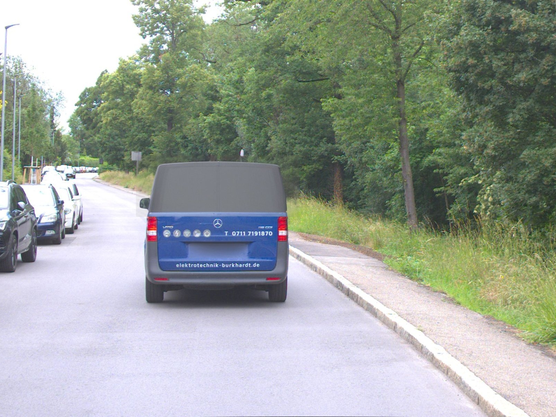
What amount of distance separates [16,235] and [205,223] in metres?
7.28

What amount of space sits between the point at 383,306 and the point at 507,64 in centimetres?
842

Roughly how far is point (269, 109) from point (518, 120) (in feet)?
177

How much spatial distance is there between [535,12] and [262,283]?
27.5 ft

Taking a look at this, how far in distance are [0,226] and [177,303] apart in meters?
7.11

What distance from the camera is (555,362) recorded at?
994cm

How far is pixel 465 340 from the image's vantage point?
1067 centimetres

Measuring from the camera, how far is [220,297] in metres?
15.1

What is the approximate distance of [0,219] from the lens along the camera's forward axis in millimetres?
20474

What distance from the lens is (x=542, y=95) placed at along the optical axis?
74.6 feet

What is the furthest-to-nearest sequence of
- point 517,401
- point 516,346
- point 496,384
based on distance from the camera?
point 516,346, point 496,384, point 517,401

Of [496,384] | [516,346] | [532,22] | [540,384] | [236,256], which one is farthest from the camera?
[532,22]

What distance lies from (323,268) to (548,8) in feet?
19.7

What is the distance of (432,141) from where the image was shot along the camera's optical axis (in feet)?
153

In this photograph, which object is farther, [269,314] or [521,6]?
[521,6]

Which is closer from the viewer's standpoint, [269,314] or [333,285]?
[269,314]

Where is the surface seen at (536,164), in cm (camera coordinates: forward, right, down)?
(2067, 450, -76)

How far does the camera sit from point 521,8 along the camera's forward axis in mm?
20681

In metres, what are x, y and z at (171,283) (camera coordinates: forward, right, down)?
(15.51, -1.39, 0.97)

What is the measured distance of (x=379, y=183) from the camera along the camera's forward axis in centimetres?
5533

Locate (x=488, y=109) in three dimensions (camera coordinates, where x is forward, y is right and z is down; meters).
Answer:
(22.32, 3.95, -1.85)

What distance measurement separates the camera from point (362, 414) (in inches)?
287

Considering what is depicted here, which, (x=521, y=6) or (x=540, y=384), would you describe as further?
(x=521, y=6)
